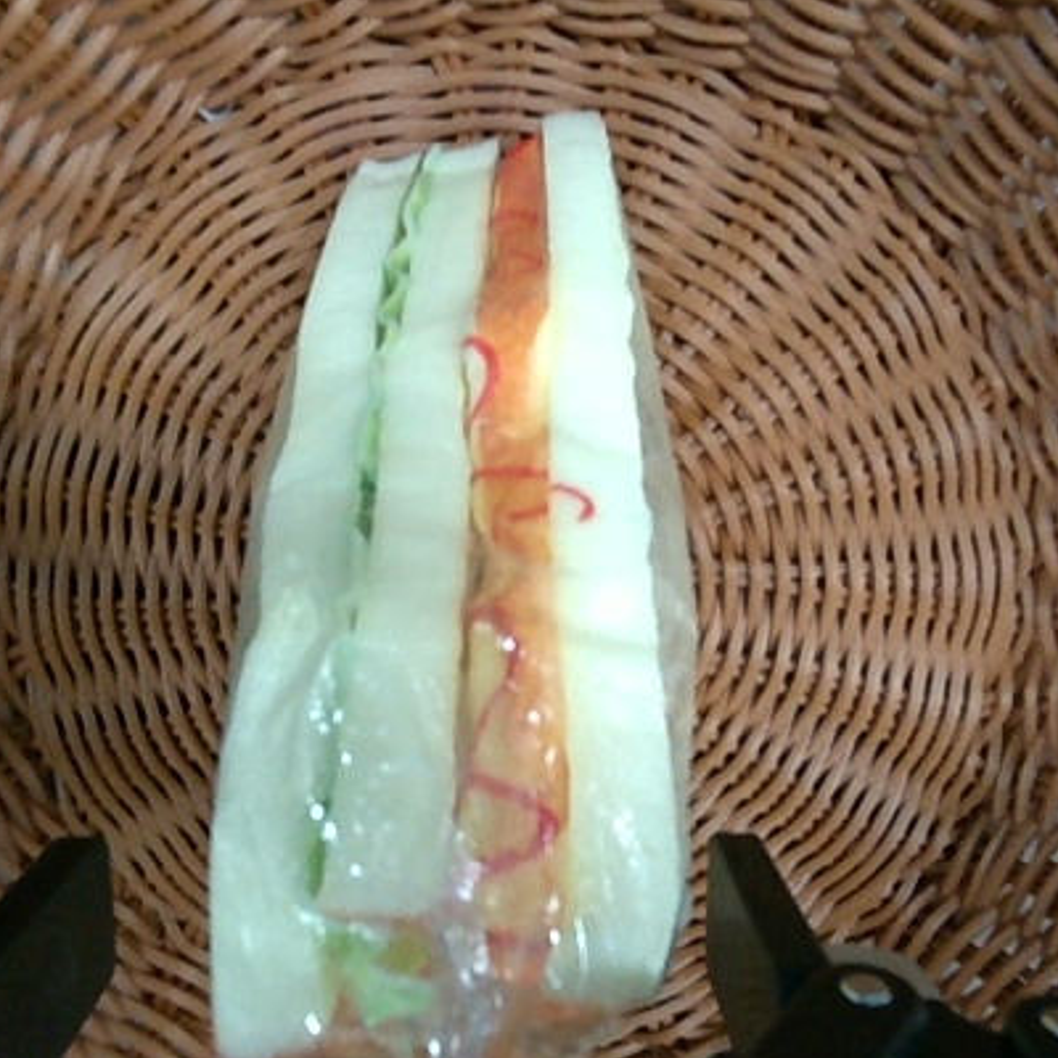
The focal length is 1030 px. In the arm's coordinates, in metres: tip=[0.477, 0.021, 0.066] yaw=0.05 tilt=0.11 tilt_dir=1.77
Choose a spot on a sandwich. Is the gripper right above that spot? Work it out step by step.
Sandwich: pixel (461, 657)
Spot straight below the gripper: (468, 866)
Error right in the image: about 0.004 m
Error up in the image: about 0.042 m
Image right, in the arm's axes = (cos(yaw), sin(yaw)) = (cos(0.05), sin(0.05)) = (0.999, 0.050)
Image up, in the arm's axes = (-sin(yaw), cos(yaw)) = (-0.050, 0.999)
Move = error right * image right + error up * image up = 0.004 * (0.999, 0.050) + 0.042 * (-0.050, 0.999) = (0.002, 0.042) m
New position = tip + move = (0.477, 0.021) + (0.002, 0.042) = (0.479, 0.063) m
Distance to move = sqrt(0.002^2 + 0.042^2) = 0.042 m
Lined up (within 0.02 m)? 0.042 >= 0.02, so no
